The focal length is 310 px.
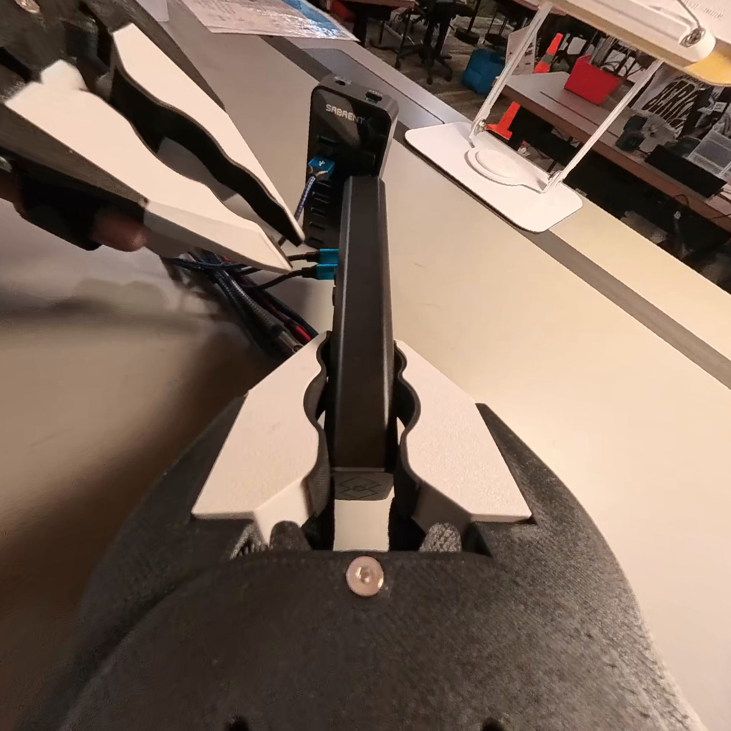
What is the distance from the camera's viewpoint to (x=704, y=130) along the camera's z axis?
126.4 cm

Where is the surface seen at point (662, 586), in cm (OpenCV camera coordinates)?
(17.3, 12.9, 17.9)

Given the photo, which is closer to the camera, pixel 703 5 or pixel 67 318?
pixel 67 318

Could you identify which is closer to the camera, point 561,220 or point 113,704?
point 113,704

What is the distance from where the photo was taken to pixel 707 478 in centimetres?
22.8

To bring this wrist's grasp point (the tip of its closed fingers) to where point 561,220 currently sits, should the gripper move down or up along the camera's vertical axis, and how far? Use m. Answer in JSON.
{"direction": "up", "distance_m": 0.170}

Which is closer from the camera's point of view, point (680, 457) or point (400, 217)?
point (680, 457)

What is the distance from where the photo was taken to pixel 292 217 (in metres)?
0.17

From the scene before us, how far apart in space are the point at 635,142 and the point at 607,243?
1253 millimetres

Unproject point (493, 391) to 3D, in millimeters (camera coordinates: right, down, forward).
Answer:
(95, 19, 226)

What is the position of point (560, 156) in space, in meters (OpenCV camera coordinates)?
(0.877, -0.941, 1.379)

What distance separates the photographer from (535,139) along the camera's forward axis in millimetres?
1402

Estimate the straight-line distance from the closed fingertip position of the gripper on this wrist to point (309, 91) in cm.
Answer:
45.2

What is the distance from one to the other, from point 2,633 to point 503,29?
7.24 m

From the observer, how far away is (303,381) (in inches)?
4.01

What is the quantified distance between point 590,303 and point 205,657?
38.1cm

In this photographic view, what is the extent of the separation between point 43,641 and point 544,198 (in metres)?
0.56

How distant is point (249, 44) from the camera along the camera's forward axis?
0.46 meters

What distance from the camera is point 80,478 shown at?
0.472 feet

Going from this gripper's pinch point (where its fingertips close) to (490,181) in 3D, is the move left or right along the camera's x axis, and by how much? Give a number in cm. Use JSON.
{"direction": "right", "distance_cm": 16.1}

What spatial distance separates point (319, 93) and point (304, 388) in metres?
0.18

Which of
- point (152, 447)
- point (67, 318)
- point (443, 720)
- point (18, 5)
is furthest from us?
point (67, 318)

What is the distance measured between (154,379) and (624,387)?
349mm

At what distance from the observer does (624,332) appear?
0.978 feet

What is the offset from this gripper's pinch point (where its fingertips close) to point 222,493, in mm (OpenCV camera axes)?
(-30, 41, -87)

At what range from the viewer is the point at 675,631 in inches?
6.59

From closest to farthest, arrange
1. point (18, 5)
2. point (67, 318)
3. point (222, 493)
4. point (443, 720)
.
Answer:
point (443, 720) → point (222, 493) → point (18, 5) → point (67, 318)
